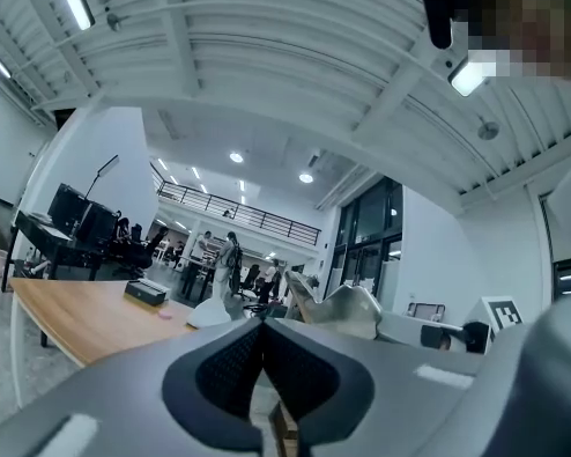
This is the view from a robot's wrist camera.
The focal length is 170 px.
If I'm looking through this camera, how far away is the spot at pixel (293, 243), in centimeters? Approximately 667.6 centimeters.
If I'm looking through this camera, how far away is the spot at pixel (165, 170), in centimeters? Approximately 614.9 centimeters.
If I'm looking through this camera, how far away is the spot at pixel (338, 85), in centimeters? Approximately 131.5 centimeters.
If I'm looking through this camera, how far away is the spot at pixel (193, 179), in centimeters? Approximately 635.3 centimeters.
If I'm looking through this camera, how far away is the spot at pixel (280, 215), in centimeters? Approximately 673.8 centimeters.
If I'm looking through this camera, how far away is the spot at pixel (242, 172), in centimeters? Approximately 640.8 centimeters.
